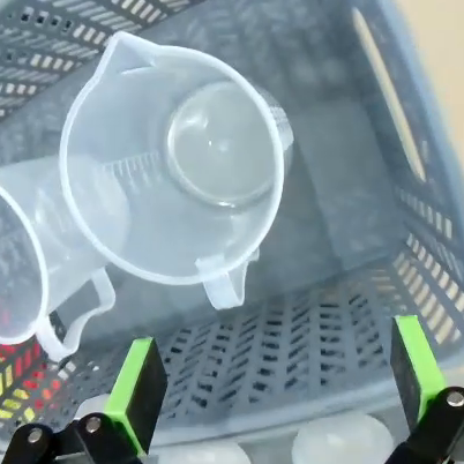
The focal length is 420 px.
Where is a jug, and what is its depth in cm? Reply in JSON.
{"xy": [193, 142], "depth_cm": 27.2}
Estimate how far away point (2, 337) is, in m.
0.203
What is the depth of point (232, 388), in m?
0.202
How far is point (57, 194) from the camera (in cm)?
21.4
